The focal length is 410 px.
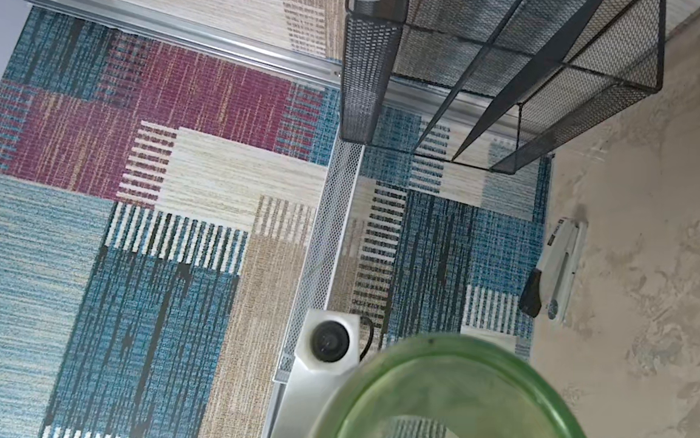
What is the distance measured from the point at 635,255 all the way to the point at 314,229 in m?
0.463

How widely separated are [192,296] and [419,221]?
403 millimetres

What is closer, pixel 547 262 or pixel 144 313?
pixel 547 262

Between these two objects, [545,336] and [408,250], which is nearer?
[545,336]

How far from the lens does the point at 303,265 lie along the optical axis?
27.44 inches

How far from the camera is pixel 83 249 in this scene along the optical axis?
718mm

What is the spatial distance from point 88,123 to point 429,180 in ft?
1.915

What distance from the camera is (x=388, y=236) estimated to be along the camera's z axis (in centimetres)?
75.2

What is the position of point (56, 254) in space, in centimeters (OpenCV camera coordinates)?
(-45.0, 5.3, 71.5)

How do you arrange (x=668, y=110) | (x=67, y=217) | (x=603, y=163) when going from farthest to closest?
(x=67, y=217) → (x=603, y=163) → (x=668, y=110)

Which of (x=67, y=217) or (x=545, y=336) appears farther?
(x=67, y=217)

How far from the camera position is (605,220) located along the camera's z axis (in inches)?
20.23

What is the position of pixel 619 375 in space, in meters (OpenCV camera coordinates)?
(0.312, 0.169, 0.427)

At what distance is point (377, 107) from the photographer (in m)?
0.524

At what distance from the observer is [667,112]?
43.8 centimetres

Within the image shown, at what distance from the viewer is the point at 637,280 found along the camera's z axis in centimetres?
43.1

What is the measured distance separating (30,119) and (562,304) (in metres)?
0.883

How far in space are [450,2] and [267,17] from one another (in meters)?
0.298

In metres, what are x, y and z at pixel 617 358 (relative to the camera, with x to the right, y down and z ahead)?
(0.314, 0.153, 0.435)

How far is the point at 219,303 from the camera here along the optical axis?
71.6cm

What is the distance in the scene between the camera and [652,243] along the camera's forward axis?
419 millimetres

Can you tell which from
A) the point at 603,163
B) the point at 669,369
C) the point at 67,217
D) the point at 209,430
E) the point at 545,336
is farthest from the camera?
the point at 67,217

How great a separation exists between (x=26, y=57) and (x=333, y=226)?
0.567 m
